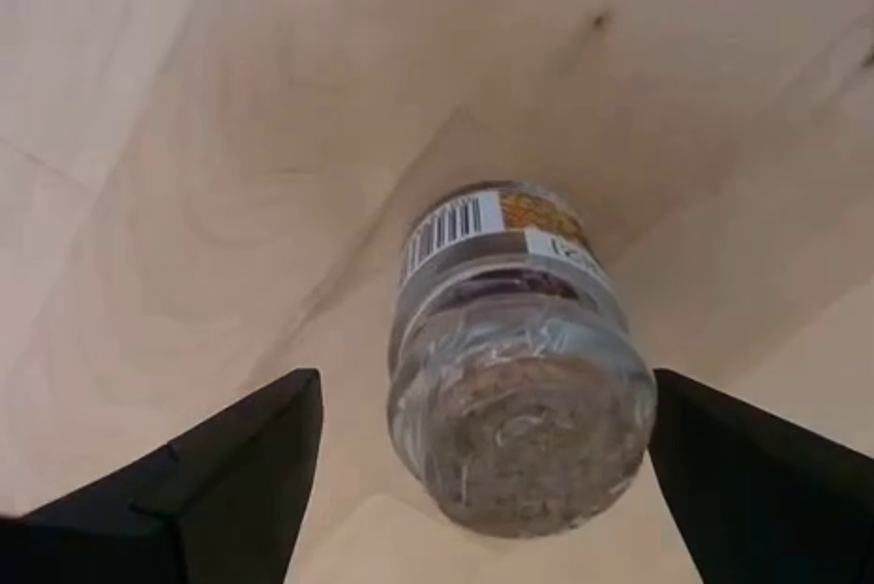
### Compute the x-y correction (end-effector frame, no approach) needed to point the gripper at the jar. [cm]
0.1 centimetres right, then 2.1 centimetres up

